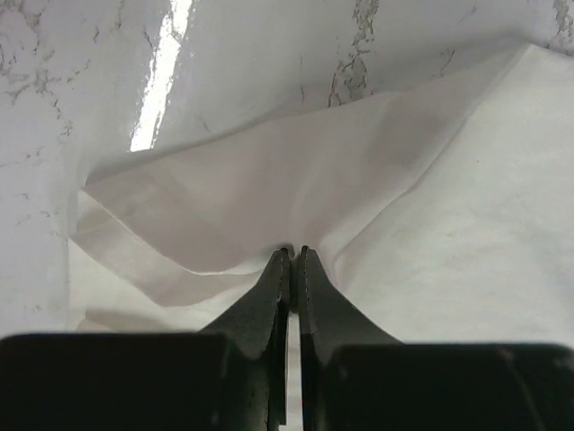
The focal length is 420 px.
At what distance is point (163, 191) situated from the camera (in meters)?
0.216

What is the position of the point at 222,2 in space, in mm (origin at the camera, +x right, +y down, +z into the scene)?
(-28, -91, 176)

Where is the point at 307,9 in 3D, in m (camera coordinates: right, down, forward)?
(0.009, -0.091, 0.180)

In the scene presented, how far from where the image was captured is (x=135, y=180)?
21.3cm

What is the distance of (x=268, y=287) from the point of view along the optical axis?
0.103 m

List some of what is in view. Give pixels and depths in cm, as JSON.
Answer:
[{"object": "white cloth", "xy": [465, 194], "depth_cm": 23.4}]

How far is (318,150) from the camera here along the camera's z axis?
0.211 metres

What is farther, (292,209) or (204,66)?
(292,209)

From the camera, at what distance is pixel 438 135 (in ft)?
0.687

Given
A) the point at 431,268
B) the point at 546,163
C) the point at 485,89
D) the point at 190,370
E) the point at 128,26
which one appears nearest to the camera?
the point at 190,370

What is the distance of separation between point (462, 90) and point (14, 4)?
8.01 inches

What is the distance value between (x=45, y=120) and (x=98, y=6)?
60 millimetres

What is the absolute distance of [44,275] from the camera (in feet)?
0.794

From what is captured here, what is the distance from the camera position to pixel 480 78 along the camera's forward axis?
0.655 ft

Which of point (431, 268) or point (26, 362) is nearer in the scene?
point (26, 362)

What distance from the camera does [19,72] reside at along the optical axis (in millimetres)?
185

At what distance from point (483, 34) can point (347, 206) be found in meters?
0.106
